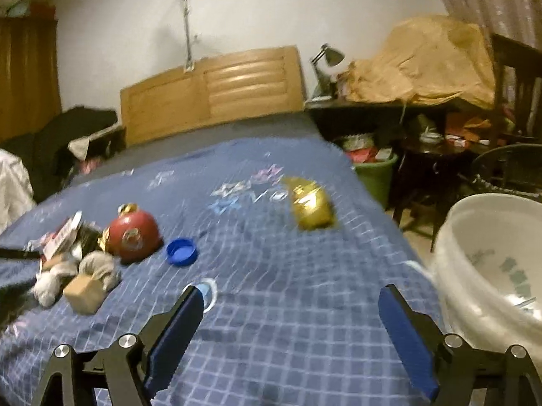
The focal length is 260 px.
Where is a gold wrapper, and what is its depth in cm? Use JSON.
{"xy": [312, 205], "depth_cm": 30.5}
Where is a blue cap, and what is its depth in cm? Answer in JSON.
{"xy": [181, 251], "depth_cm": 28.6}
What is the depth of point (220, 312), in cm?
18.8
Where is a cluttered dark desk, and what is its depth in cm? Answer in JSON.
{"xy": [416, 114], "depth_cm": 121.4}
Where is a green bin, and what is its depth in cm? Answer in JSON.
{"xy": [374, 175], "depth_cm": 124.8}
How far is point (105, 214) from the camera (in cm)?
50.0
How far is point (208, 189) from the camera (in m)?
0.51
